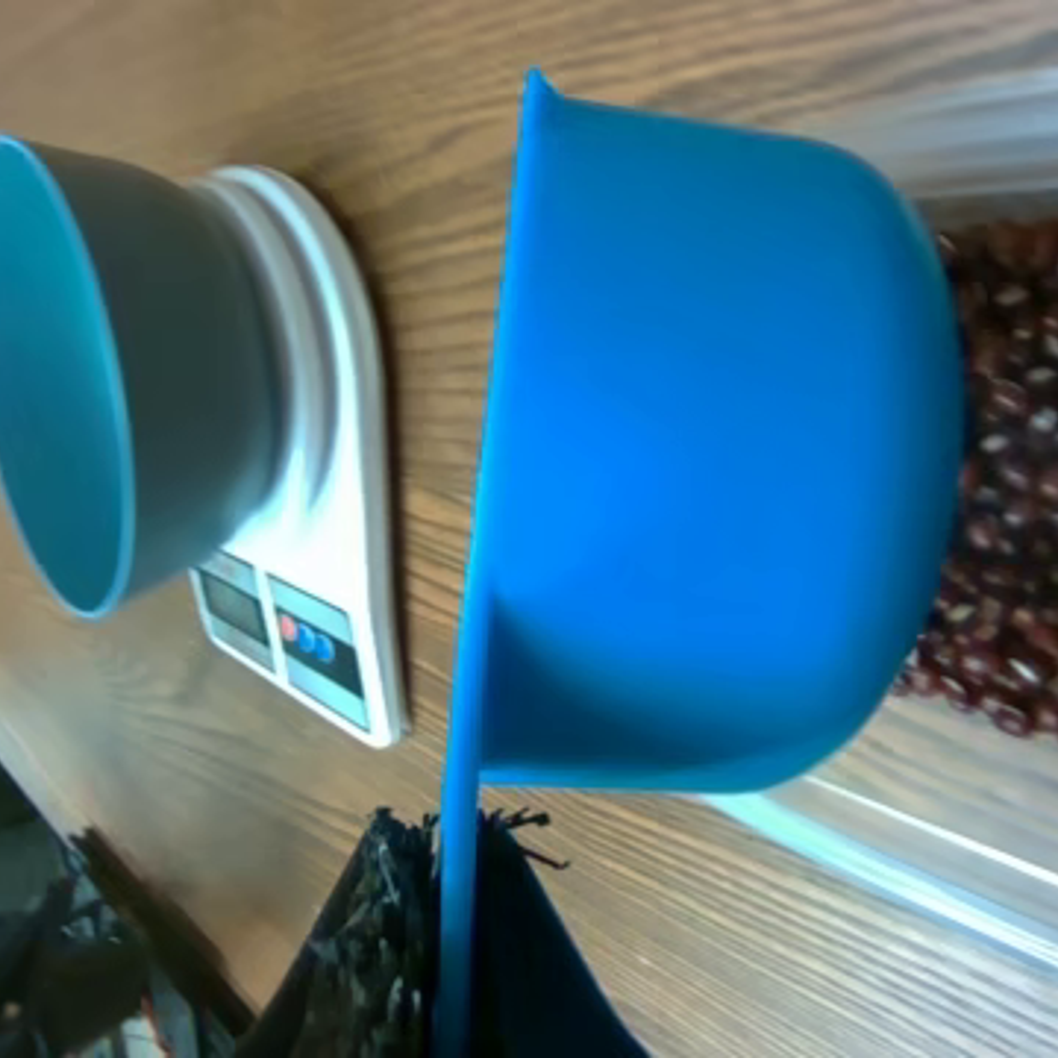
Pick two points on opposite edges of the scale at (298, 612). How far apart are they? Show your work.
True size ≈ 21.7 cm
Edges: (267, 168), (301, 699)
Apparent size = √((301 − 267)² + (699 − 168)²) = 532 px
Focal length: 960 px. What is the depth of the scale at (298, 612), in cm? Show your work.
Depth = focal length × true size ÷ apparent size = 960 × 21.7 ÷ 532 = 39.2 cm
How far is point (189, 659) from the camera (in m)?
0.547
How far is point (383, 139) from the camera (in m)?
0.325
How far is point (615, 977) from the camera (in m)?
0.319
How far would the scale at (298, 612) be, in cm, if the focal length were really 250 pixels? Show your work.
Depth = focal length × true size ÷ apparent size = 250 × 21.7 ÷ 532 = 10.2 cm
